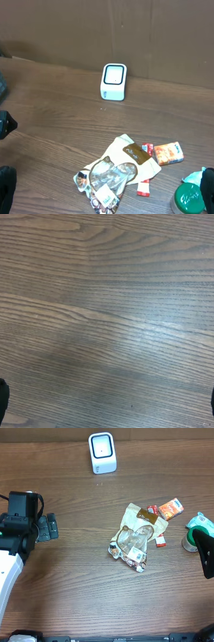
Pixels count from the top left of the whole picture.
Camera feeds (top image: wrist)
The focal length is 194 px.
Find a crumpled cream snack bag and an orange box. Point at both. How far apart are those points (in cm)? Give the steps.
Crumpled cream snack bag: at (117, 172), depth ≈ 54.1 cm
Orange box: at (167, 153), depth ≈ 55.8 cm
Gap in the image plane ≈ 15.4 cm
Depth gap = 55.8 − 54.1 = 1.7 cm
Total distance = √(gap in the image plane² + depth gap²) = √(15.4² + 1.7²) = 15.5 cm
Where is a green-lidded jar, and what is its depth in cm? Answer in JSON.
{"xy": [189, 199], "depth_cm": 42.4}
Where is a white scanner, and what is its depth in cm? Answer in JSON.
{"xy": [113, 82], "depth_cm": 71.4}
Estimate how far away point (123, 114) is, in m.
0.699
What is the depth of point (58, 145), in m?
0.650
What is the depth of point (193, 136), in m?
0.610
